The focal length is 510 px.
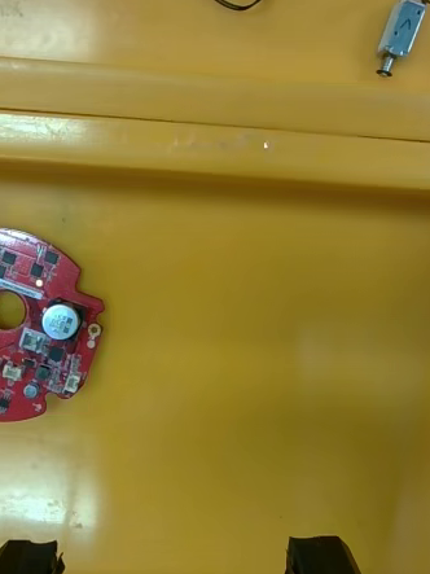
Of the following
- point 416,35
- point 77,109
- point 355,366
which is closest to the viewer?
point 77,109

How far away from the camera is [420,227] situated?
0.819ft

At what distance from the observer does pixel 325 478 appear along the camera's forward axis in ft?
0.912

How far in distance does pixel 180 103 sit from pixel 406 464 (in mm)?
226

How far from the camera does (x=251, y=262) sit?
0.804ft

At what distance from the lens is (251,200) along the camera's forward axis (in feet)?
0.782

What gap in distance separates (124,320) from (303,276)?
0.089 metres

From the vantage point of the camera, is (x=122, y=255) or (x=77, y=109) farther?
(x=122, y=255)

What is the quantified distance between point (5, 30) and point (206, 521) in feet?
0.858

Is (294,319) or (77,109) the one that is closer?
(77,109)

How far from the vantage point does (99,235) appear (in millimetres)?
235

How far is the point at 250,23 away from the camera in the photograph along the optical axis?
0.730 ft

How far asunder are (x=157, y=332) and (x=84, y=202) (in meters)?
0.070

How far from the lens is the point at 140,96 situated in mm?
165

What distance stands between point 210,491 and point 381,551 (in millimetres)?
110

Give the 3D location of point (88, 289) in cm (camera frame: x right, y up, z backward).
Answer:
(-6.0, -0.1, -24.0)

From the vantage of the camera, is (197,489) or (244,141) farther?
(197,489)

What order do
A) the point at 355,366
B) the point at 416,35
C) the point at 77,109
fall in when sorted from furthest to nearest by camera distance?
the point at 355,366 → the point at 416,35 → the point at 77,109

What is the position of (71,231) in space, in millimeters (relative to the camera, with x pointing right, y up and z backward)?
(-66, 26, -233)

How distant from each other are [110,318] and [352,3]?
0.174 meters

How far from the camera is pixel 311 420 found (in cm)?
26.9

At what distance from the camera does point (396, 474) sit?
0.282 metres

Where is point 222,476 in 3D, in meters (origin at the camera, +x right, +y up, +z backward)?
(0.004, -0.103, -0.272)
